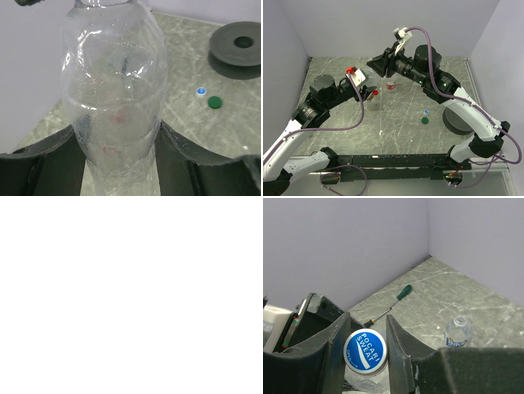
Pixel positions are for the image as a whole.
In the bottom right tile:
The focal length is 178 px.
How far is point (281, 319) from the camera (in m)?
0.172
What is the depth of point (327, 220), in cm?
59.8
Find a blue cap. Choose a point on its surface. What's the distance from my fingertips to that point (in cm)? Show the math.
Where the fingertips would meet: at (367, 317), depth ≈ 14.9 cm
Blue cap: at (365, 350), depth ≈ 11.3 cm
Forward = object depth - fingertip depth = 11.3 - 14.9 = -3.6 cm
Right of the fingertips ≈ 0.0 cm
Down from the fingertips ≈ 1.7 cm
Straight-line distance = √(forward² + right² + down²) = √((-3.6)² + 0.0² + 1.7²) = 4.0 cm
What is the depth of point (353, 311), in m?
0.819
